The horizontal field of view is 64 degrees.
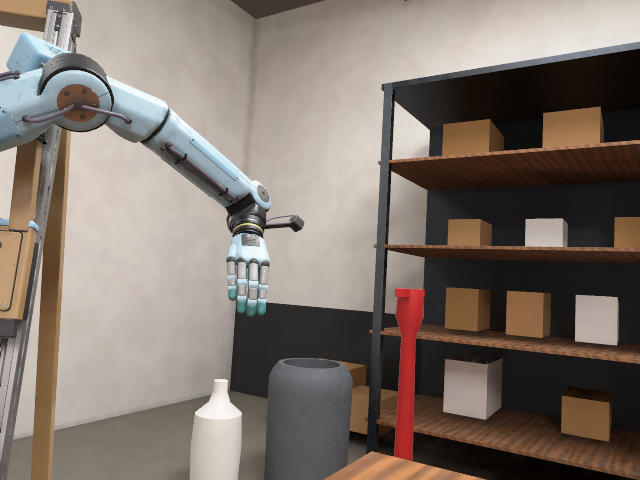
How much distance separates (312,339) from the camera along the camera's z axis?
4.815m

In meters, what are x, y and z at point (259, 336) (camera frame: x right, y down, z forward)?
(-0.609, 0.971, 5.140)

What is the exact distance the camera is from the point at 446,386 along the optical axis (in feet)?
11.220

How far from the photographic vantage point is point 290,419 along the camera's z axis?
2811 millimetres

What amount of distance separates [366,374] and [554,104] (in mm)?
2621

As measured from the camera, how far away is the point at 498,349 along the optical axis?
376.1 cm

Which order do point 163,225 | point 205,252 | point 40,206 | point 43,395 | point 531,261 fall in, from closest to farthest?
point 40,206 < point 43,395 < point 531,261 < point 163,225 < point 205,252

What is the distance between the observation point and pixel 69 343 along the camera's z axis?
376.3cm

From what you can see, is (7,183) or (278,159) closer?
(7,183)

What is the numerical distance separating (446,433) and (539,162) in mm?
1702

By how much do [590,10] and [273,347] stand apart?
12.871 feet

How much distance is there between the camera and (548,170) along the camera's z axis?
128.45 inches

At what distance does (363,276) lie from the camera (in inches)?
181.22

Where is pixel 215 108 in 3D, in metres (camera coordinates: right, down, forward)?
(-1.034, -1.302, 5.057)

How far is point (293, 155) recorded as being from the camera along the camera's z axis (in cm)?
514.2

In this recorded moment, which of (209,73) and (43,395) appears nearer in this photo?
(43,395)

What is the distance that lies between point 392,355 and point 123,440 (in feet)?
7.194

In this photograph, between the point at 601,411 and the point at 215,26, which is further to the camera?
the point at 215,26

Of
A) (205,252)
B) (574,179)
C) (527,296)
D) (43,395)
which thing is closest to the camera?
(43,395)

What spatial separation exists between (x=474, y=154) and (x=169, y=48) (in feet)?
9.760

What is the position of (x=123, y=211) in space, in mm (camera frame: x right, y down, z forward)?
(-1597, -232, 4153)

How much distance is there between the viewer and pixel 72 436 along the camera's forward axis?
3.560 metres

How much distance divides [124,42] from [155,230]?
5.104 ft
